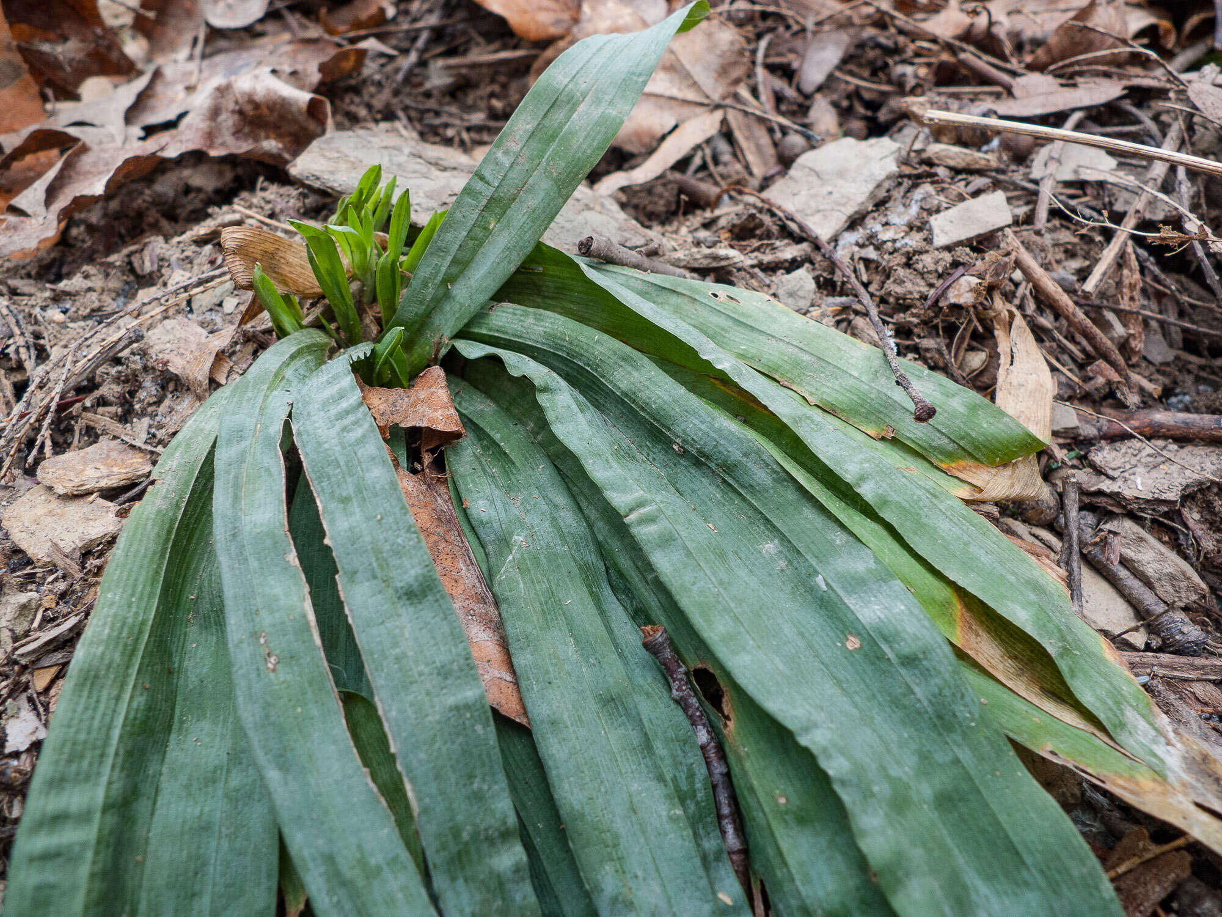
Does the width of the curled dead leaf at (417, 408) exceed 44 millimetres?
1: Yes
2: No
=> 2
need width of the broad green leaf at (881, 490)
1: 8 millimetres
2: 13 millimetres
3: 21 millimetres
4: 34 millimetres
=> 4
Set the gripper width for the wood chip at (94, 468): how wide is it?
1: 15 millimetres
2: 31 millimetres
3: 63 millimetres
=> 1
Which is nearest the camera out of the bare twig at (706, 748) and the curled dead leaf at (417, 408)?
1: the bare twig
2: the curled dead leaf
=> 1
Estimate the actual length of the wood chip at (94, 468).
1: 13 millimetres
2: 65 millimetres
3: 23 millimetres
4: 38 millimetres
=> 4
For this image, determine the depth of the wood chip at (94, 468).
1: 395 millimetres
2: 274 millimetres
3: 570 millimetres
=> 2
